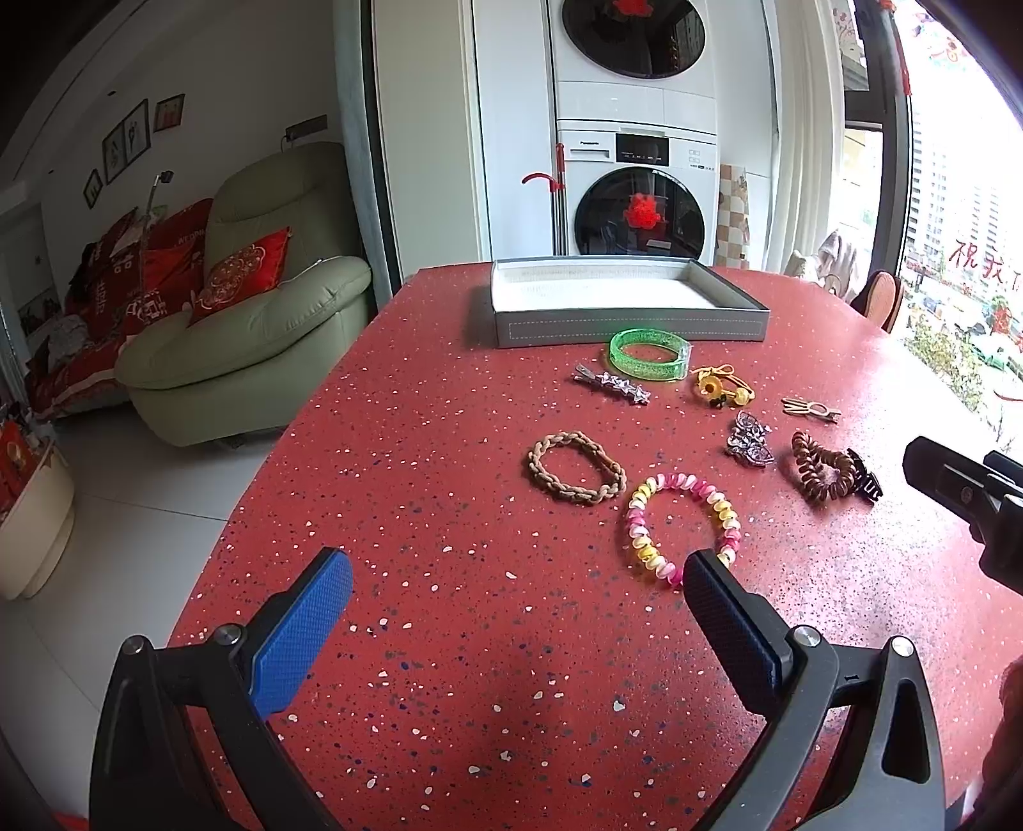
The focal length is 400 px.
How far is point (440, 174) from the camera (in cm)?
93.7
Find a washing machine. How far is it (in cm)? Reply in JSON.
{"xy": [640, 192], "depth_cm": 116.1}
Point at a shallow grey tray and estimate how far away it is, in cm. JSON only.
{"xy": [545, 289], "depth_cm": 49.2}
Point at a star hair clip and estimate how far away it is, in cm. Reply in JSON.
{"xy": [609, 382], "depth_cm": 29.2}
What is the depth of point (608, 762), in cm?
10.8
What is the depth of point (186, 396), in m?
0.92
